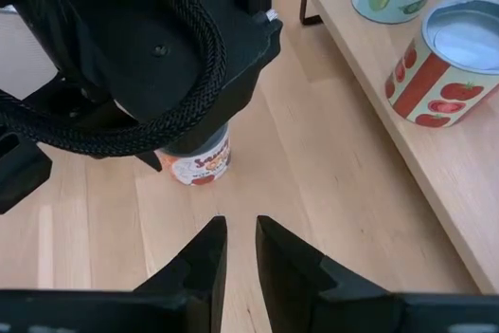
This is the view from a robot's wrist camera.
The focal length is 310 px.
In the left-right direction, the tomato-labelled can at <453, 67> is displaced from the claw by 134 millimetres to the right.
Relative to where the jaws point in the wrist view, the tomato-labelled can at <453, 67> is 53 millimetres up.
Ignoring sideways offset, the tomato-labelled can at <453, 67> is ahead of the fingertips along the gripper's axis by 95 millimetres.
